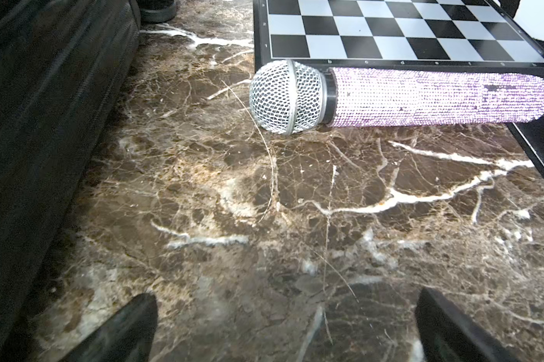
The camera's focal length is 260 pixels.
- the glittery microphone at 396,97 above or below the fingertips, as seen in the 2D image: above
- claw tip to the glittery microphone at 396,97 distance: 15.3 centimeters
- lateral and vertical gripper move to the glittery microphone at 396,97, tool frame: 8.1 centimeters right, 3.9 centimeters up
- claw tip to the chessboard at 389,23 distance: 25.5 centimeters
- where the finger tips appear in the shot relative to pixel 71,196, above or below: below
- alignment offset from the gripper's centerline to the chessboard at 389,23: 10.2 centimeters right, 8.2 centimeters up
